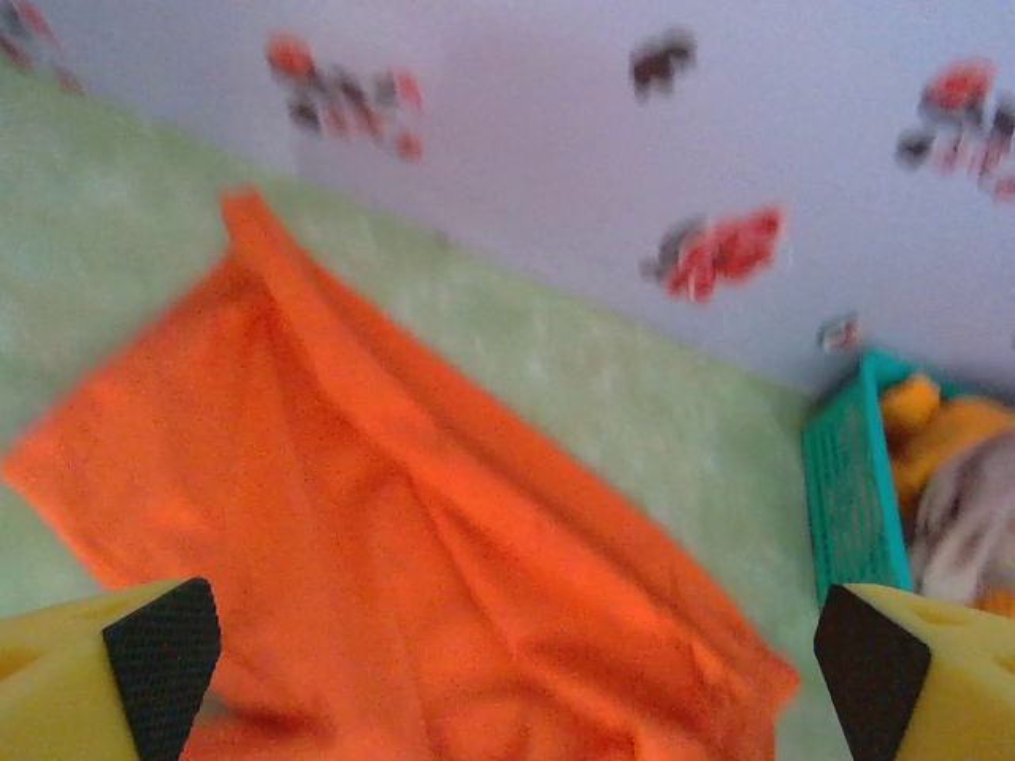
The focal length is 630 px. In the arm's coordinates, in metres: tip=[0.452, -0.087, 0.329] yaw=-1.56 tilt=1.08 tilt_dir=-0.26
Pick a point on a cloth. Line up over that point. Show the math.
Cloth: pixel (411, 555)
Going straight down, the gripper lands at: (267, 674)
Offset right in the picture ≈ 0.076 m
Offset up in the picture ≈ 0.074 m
Picture right, in the arm's axes = (cos(yaw), sin(yaw)) = (cos(-1.56), sin(-1.56)) = (0.011, -1.000)
Picture up, in the arm's axes = (-sin(yaw), cos(yaw)) = (1.000, 0.011)
Move = offset right × picture right + offset up × picture up = 0.076 × (0.011, -1.000) + 0.074 × (1.000, 0.011) = (0.075, -0.075) m
New position = tip + move = (0.452, -0.087) + (0.075, -0.075) = (0.527, -0.162) m
Length of the move = √(0.075² + (-0.075)²) = 0.106 m
Lined up before the move (within 0.02 m)? 0.106 ≥ 0.02, so no
